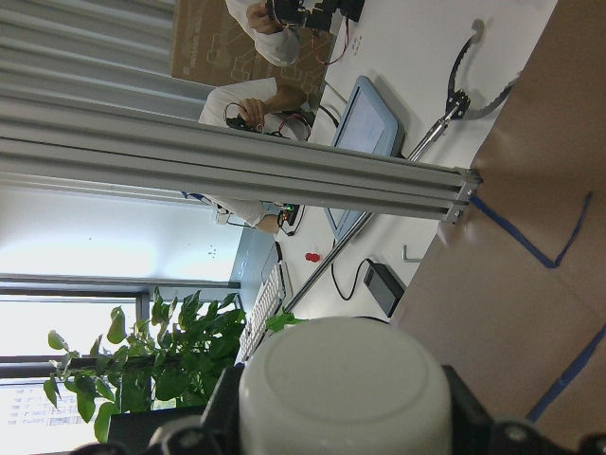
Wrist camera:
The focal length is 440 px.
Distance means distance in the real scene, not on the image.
The straight-line distance between the spot at pixel (347, 134) and the spot at pixel (299, 182) is 52.9 centimetres.
Taking depth into account, the spot at pixel (392, 152) and the spot at pixel (116, 158) are 53.1 centimetres apart.
Between the spot at pixel (392, 152) and the spot at pixel (51, 138), the greater distance from the camera belongs to the spot at pixel (392, 152).
The depth at the spot at pixel (347, 134) is 95.4 centimetres.
The straight-line distance between the spot at pixel (51, 138) and the spot at pixel (341, 52) is 85.4 centimetres.
The depth at the spot at pixel (341, 52) is 108.1 centimetres.
The estimated depth of the spot at pixel (299, 182) from the camera is 45.8 centimetres.
The estimated depth of the spot at pixel (116, 158) from the camera is 38.8 centimetres.
